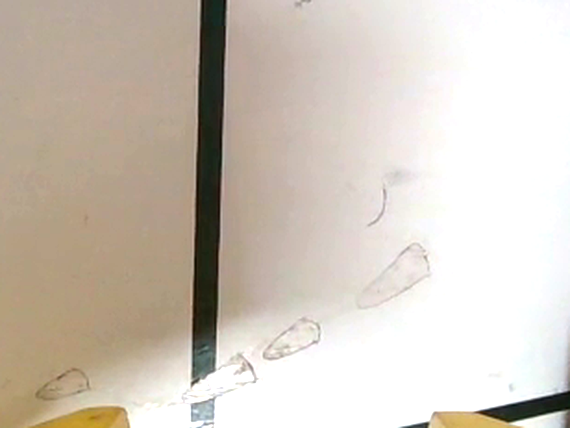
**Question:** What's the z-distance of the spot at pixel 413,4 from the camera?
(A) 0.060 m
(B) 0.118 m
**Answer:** B

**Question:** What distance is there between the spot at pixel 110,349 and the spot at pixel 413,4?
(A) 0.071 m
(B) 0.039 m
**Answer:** A

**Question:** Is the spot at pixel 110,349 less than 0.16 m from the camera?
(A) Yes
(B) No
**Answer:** A

